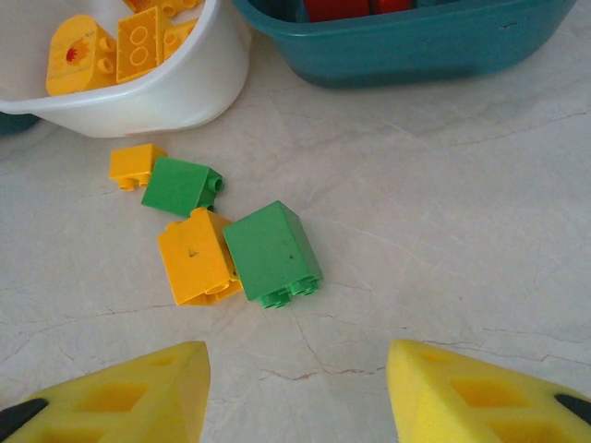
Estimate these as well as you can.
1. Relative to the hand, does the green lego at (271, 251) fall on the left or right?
left
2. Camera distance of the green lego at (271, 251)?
0.166 m
